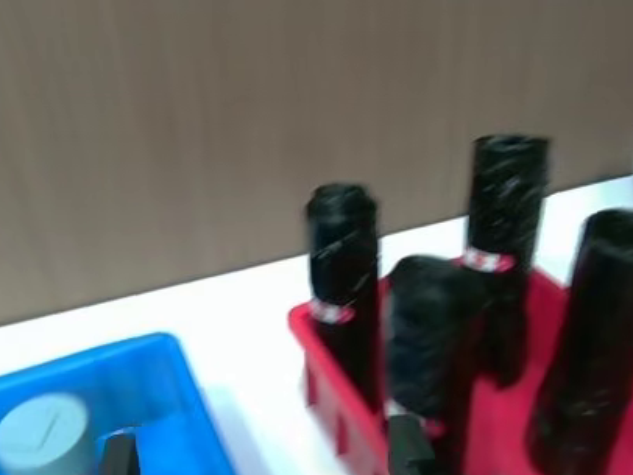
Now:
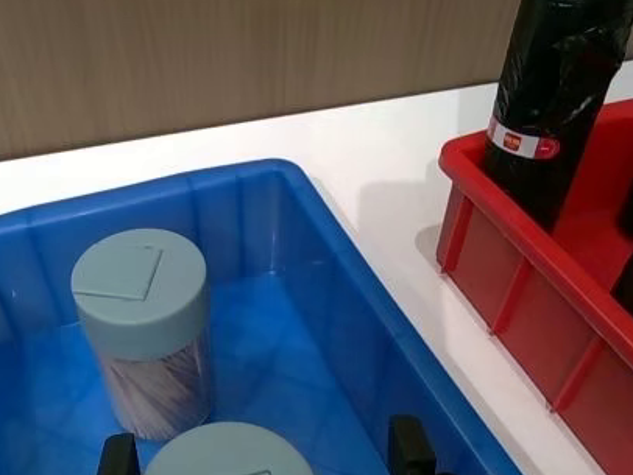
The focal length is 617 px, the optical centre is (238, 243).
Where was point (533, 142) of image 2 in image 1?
[336, 310]
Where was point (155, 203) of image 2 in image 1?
[71, 371]
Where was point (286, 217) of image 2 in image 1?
[172, 373]
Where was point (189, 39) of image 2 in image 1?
[120, 229]
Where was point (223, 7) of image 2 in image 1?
[144, 204]
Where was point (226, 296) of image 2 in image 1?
[138, 436]
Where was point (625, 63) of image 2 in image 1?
hidden
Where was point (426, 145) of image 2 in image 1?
hidden
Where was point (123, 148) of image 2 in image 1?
[74, 315]
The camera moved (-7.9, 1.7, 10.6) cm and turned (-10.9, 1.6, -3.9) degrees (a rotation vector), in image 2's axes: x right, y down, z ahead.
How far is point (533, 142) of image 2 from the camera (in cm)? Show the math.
In image 1: (336, 310)
Lens distortion: small
With the camera's turn undone = (336, 310) rotated by (10.9, -1.6, 3.9) degrees = (317, 198)
Shift in x = 317 − 533 = -216 px
Pixels from centre = 317 − 238 = 79 px
Depth = (focal length × move right − pixels from centre × move ahead) / shift = (617 × (-7.9) − 79 × 10.6) / (-216) = (-4874.3 − 837.4) / (-216) = -5711.7 / (-216) = 26.4 cm
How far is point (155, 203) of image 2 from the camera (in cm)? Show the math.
In image 1: (71, 371)
Lens distortion: small
With the camera's turn undone = (71, 371) rotated by (10.9, -1.6, 3.9) degrees = (51, 240)
Shift in x = 51 − 155 = -104 px
Pixels from centre = 51 − 238 = -187 px
Depth = (focal length × move right − pixels from centre × move ahead) / shift = (617 × (-7.9) − (-187) × 10.6) / (-104) = (-4874.3 − (-1982.2)) / (-104) = -2892.1 / (-104) = 27.8 cm
